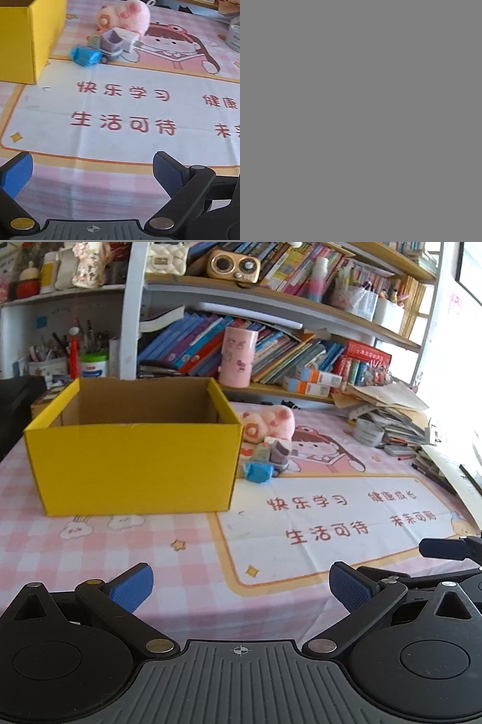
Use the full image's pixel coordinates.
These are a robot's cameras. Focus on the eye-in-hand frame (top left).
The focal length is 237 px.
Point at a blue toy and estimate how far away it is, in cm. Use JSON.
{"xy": [86, 56], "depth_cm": 36.6}
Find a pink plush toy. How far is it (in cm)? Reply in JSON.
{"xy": [126, 16], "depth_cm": 43.5}
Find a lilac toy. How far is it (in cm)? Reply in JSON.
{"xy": [113, 40], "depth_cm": 39.6}
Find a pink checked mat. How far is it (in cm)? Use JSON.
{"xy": [132, 189], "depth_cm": 22.6}
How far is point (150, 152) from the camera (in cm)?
26.3
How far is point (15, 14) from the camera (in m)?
0.261
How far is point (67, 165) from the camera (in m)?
0.242
